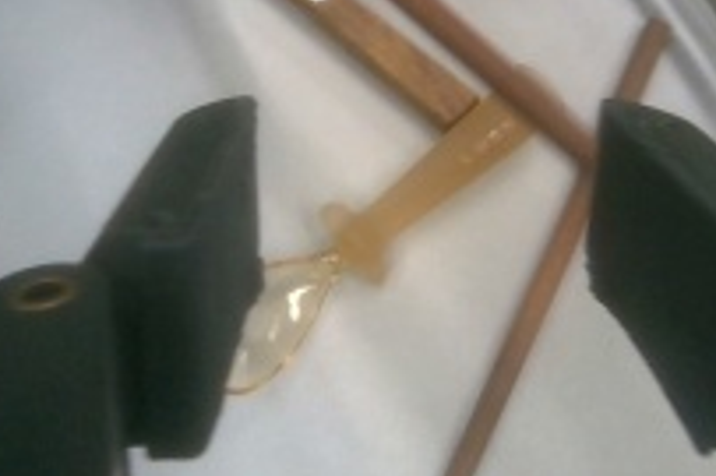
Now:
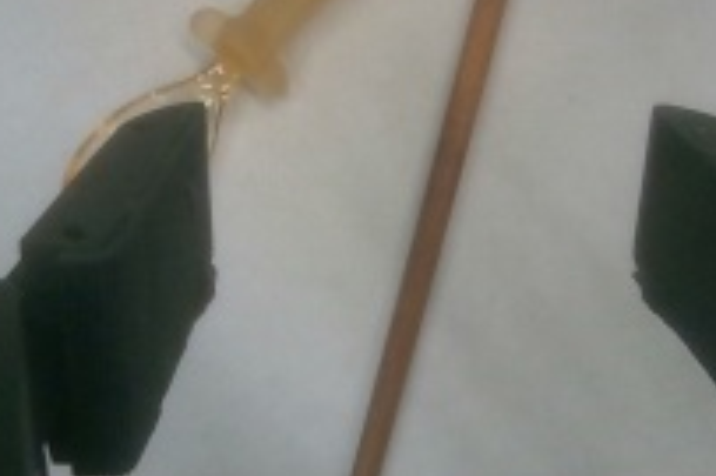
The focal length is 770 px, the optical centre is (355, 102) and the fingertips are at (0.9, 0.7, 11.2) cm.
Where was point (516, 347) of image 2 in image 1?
out of view
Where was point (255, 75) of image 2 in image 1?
[360, 263]
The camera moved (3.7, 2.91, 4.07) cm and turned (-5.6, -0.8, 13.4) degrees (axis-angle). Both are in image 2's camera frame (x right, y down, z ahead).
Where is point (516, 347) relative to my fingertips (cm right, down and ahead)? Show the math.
Same point in image 1: out of view, so can't triangulate
Depth by eye: about 16.8 cm
Right of the camera = (x - centre x) * depth / focal length = (516 - 355) * 16.8 / 770 = 3.5 cm
Down from the camera = (y - centre y) * depth / focal length = (347 - 102) * 16.8 / 770 = 5.3 cm
From the fingertips = (right, down, depth) - fingertips = (3.5, 5.3, 16.8) - (0.9, 0.7, 11.2) = (2.6, 4.6, 5.6) cm
Would the fingertips close on that exact spot? no
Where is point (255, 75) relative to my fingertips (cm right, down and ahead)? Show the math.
Same point in image 1: (360, 263)
Lens distortion: small
With the camera's turn undone = (360, 263) rotated by (5.6, 0.8, -13.4) degrees = (398, 180)
Shift in x = 398 - 255 = 143 px
Pixels from centre = 398 - 355 = 43 px
Depth = (focal length * move right - pixels from centre * move ahead) / shift = (770 * 3.7 - 43 * 4.07) / 143 = (2849 - 175.01) / 143 = 2673.99 / 143 = 18.7 cm
Right of the camera = (x - centre x) * depth / focal length = (255 - 355) * 18.7 / 770 = -2.4 cm
Down from the camera = (y - centre y) * depth / focal length = (75 - 102) * 18.7 / 770 = -0.7 cm
From the fingertips = (right, down, depth) - fingertips = (-2.4, -0.7, 18.7) - (0.9, 0.7, 11.2) = (-3.3, -1.4, 7.5) cm
Would the fingertips close on that exact spot? no
